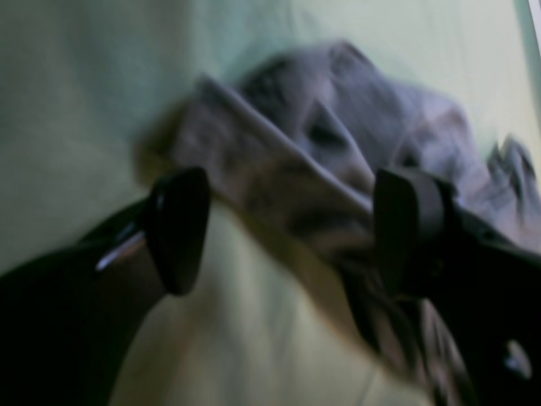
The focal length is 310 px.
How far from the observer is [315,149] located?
174 millimetres

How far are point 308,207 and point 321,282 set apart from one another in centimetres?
5.9

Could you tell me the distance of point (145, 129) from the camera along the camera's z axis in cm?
14.0

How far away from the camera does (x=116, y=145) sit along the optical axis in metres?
0.134

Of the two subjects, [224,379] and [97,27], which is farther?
[224,379]

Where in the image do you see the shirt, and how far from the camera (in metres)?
[322, 129], 0.176 metres

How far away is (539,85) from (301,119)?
0.539 metres

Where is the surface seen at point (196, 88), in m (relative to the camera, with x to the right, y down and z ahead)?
(-0.035, -0.055, 0.153)

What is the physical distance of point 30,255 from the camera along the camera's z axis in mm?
118

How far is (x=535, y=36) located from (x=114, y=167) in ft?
2.122

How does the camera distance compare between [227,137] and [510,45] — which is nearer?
[227,137]

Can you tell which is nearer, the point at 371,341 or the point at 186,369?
the point at 186,369

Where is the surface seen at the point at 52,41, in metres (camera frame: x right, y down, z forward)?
(-0.082, -0.061, 0.122)

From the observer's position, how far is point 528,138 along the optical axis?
1.434 ft

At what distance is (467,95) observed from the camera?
12.47 inches

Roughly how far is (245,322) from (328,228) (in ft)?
0.225

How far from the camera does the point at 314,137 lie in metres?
0.175

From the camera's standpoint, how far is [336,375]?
20.2 centimetres
